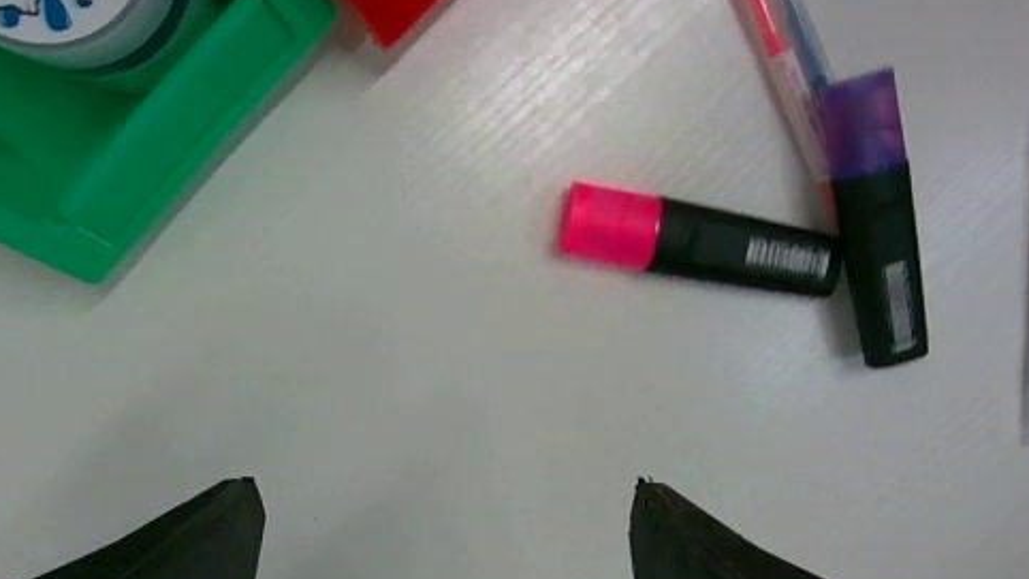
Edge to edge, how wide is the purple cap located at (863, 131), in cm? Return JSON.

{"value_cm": 2.4}

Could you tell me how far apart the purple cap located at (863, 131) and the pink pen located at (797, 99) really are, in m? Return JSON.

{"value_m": 0.027}

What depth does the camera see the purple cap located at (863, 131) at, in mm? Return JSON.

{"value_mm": 286}

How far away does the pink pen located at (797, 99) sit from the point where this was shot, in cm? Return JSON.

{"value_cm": 30.0}

